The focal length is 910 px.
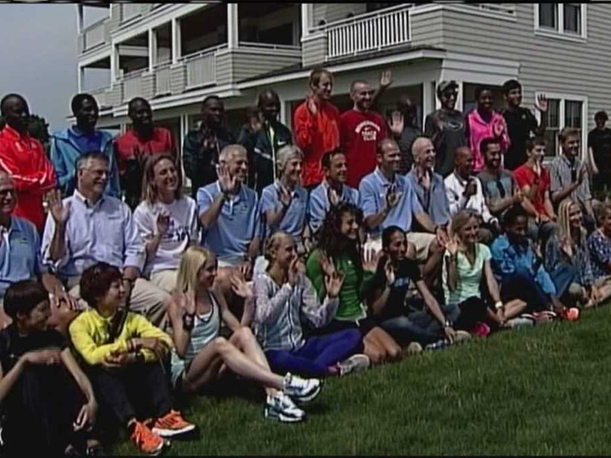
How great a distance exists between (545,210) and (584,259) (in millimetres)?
804

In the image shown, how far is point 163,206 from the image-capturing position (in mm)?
5579

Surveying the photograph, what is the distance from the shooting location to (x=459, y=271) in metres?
6.65

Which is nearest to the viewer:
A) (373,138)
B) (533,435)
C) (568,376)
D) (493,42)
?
(533,435)

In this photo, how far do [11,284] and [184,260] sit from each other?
35.9 inches

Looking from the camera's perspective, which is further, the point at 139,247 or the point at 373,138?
the point at 373,138

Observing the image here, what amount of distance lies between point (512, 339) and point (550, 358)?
22.9 inches

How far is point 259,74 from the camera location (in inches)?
816

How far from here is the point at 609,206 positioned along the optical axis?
7943mm

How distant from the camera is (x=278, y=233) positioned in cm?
557

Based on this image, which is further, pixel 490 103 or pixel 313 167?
pixel 490 103

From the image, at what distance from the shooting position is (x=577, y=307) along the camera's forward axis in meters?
7.40

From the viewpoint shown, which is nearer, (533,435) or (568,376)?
(533,435)

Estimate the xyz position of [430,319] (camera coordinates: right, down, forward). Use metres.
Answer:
(0.88, 0.63, 6.31)

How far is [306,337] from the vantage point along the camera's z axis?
560cm

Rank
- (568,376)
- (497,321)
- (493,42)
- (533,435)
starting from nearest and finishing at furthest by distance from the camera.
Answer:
(533,435), (568,376), (497,321), (493,42)

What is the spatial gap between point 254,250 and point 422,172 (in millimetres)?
1947

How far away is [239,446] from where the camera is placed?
13.9 ft

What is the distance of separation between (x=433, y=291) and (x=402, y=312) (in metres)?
0.41

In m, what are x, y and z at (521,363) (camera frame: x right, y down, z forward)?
(1.35, 0.84, 5.64)

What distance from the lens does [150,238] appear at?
18.0ft

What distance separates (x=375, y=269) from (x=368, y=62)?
11244mm

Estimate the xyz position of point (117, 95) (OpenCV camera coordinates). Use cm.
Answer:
(-481, -343, 2326)
